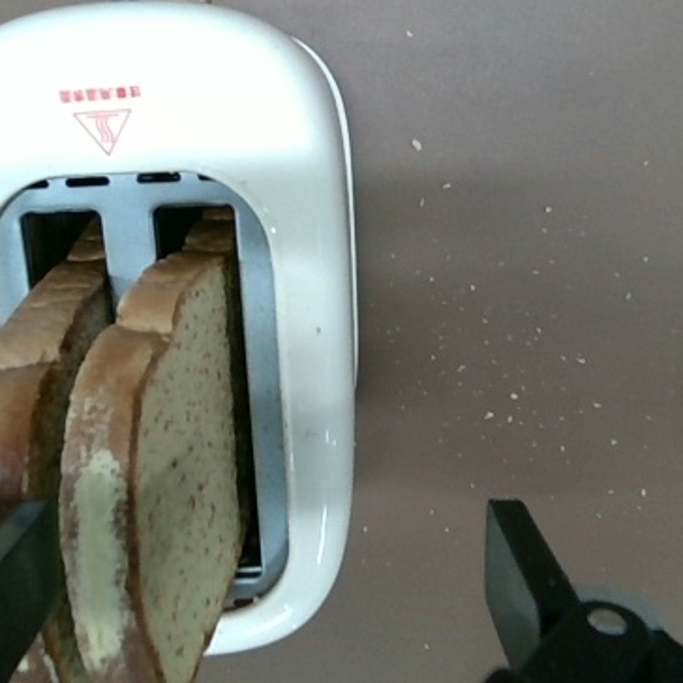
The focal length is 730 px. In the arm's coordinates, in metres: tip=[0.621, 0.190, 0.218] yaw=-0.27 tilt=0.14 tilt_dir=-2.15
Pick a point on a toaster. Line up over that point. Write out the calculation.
Toaster: pixel (132, 115)
Spot straight below the gripper: (295, 392)
Error right in the image: about -0.046 m
Error up in the image: about 0.087 m
Image right, in the arm's axes = (cos(yaw), sin(yaw)) = (cos(-0.27), sin(-0.27)) = (0.964, -0.267)
Image up, in the arm's axes = (-sin(yaw), cos(yaw)) = (0.267, 0.964)
Move = error right * image right + error up * image up = -0.046 * (0.964, -0.267) + 0.087 * (0.267, 0.964) = (-0.021, 0.096) m
Target = tip + move = (0.621, 0.190) + (-0.021, 0.096) = (0.600, 0.286) m
Length of the move = sqrt((-0.021)^2 + 0.096^2) = 0.098 m
Lined up before the move (within 0.02 m)? 0.098 >= 0.02, so no
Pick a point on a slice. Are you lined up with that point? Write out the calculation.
Slice: pixel (149, 486)
Spot straight below the gripper: (295, 392)
Error right in the image: about -0.029 m
Error up in the image: about 0.006 m, ignoring height (the point only appears below the landing spot because of the viewpoint)
Image right, in the arm's axes = (cos(yaw), sin(yaw)) = (cos(-0.27), sin(-0.27)) = (0.964, -0.267)
Image up, in the arm's axes = (-sin(yaw), cos(yaw)) = (0.267, 0.964)
Move = error right * image right + error up * image up = -0.029 * (0.964, -0.267) + 0.006 * (0.267, 0.964) = (-0.026, 0.014) m
Target = tip + move = (0.621, 0.190) + (-0.026, 0.014) = (0.595, 0.204) m
Length of the move = sqrt((-0.026)^2 + 0.014^2) = 0.030 m
Lined up (within 0.02 m)? 0.030 >= 0.02, so no
